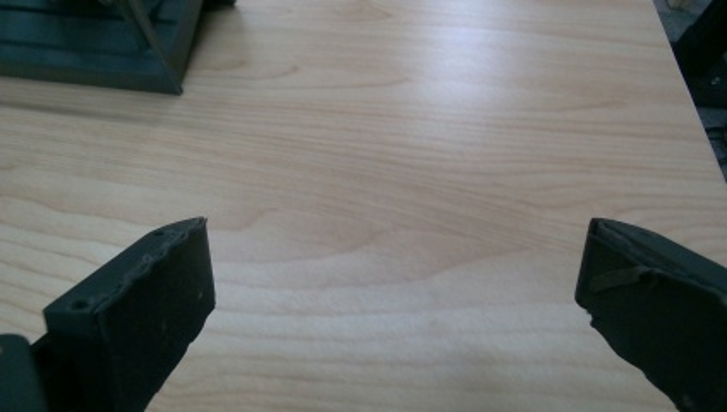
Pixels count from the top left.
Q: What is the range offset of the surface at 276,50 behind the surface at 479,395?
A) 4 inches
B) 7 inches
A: A
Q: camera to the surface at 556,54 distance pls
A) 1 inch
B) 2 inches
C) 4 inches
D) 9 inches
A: D
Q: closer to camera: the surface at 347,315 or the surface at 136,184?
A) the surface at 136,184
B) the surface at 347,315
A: B
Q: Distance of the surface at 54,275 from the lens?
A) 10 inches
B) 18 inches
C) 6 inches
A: C
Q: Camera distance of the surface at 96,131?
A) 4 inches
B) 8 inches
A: B
